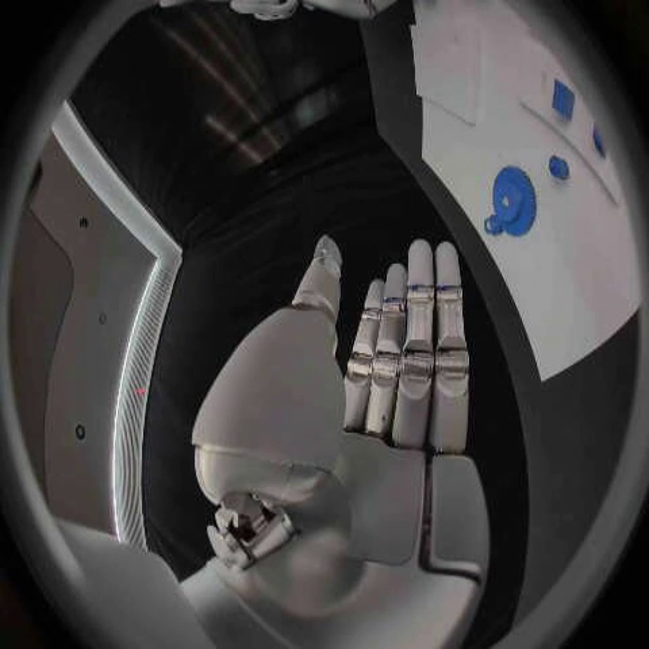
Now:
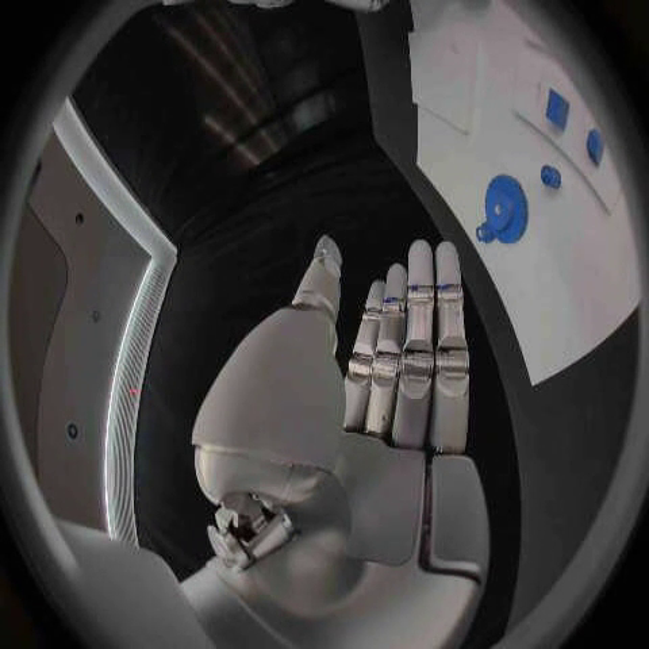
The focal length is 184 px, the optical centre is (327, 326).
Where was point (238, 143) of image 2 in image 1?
[240, 142]
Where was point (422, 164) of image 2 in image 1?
[428, 157]
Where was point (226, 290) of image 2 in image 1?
[231, 289]
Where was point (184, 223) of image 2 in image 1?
[188, 224]
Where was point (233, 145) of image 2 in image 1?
[235, 144]
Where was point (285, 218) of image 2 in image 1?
[289, 215]
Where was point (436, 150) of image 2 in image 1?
[441, 142]
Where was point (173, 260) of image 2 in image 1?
[178, 260]
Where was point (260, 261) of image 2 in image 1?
[264, 259]
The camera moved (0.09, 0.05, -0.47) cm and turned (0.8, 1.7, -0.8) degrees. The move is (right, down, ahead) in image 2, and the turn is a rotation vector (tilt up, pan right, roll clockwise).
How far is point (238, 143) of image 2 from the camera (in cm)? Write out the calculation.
Same point in image 1: (240, 142)
Lens distortion: too large to triangulate
Estimated depth ≈ 83.2 cm
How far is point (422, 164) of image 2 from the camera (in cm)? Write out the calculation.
Same point in image 1: (428, 157)
Lens distortion: too large to triangulate
Estimated depth ≈ 23.8 cm
